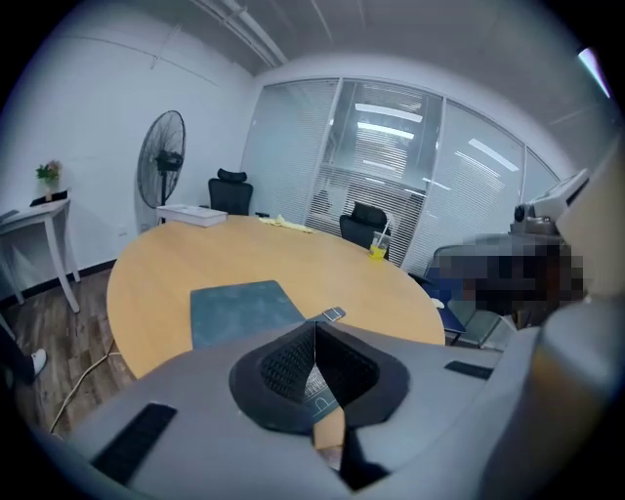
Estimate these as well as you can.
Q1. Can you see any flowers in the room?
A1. Yes

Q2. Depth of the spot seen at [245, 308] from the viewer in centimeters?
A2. 19.2 cm

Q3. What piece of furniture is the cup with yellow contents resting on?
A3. The wooden table

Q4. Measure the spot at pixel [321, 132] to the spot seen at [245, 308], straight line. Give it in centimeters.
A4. 168.0 cm

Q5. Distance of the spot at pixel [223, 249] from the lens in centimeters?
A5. 35.8 cm

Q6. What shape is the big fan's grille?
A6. Round

